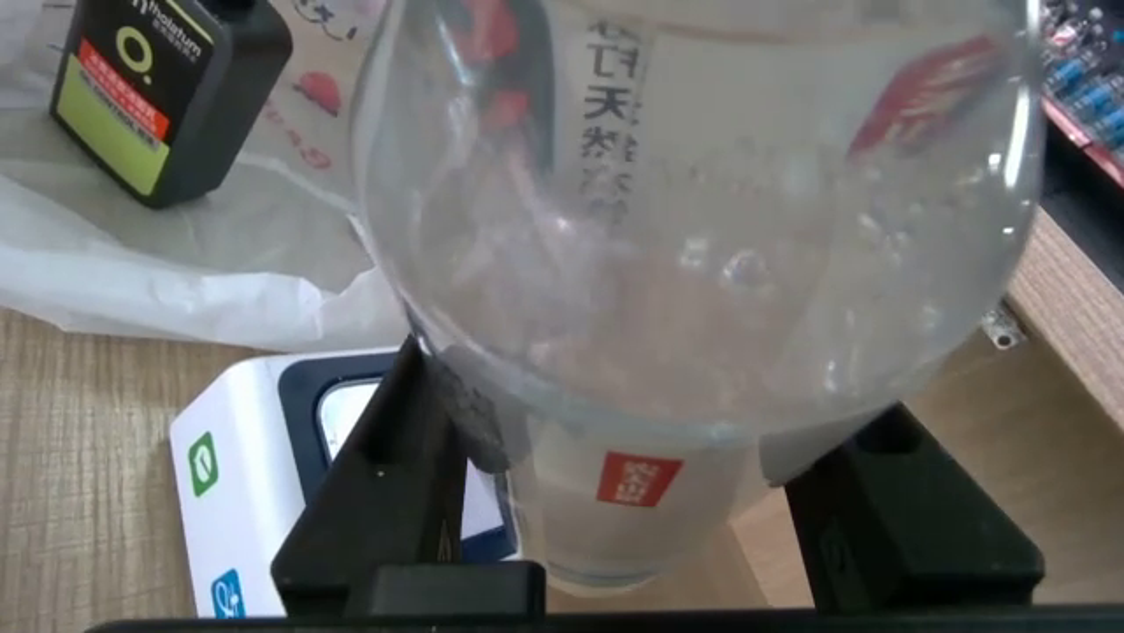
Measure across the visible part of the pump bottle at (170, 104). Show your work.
Actual size ≈ 8.9 cm
Edges: (50, 104), (262, 104)
Size in the image = 262 − 50 = 212 px
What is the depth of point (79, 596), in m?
0.16
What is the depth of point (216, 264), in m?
0.25
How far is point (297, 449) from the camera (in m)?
0.17
